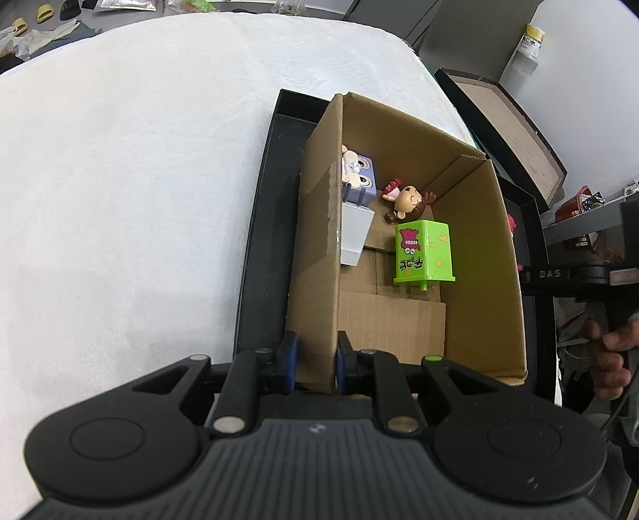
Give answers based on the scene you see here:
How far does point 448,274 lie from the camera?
232mm

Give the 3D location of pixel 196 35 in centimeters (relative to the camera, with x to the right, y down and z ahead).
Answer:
(-15.7, -31.0, 29.0)

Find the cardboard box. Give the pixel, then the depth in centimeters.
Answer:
[479, 256], 23.0 centimeters

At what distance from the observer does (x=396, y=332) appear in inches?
9.57

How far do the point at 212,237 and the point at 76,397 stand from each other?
0.17 metres

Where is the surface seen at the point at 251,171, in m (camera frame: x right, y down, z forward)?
(-0.055, -0.086, 0.259)

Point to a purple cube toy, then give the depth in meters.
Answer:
(364,174), 0.243 meters

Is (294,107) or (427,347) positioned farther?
(294,107)

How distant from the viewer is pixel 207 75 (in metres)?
0.28

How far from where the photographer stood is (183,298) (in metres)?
0.21

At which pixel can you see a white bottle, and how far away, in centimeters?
[526, 52], 53.2 centimeters

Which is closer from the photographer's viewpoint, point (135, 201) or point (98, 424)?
point (98, 424)

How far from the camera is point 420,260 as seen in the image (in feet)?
0.76

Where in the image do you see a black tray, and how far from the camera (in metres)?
[255, 223], 0.244 metres

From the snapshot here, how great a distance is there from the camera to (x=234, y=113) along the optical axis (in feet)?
0.89

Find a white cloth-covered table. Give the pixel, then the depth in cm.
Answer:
(132, 180), 21.6 cm

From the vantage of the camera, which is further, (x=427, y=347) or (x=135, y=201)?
(x=427, y=347)

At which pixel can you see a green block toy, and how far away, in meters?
[424, 251], 0.230 meters

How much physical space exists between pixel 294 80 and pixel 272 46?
0.262 feet

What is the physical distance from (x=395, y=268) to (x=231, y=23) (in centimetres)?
40.8

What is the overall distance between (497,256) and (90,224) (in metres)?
0.33

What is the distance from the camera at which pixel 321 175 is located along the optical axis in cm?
18.5

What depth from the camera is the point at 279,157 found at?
10.79 inches
